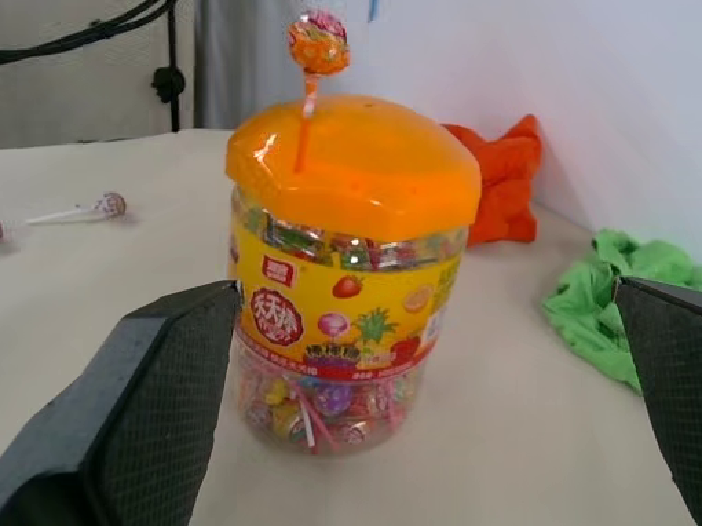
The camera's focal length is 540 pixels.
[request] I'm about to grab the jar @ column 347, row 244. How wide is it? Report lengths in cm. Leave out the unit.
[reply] 12.9
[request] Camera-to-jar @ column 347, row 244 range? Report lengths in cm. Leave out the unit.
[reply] 27.9
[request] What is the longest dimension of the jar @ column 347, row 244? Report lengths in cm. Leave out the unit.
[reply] 22.7
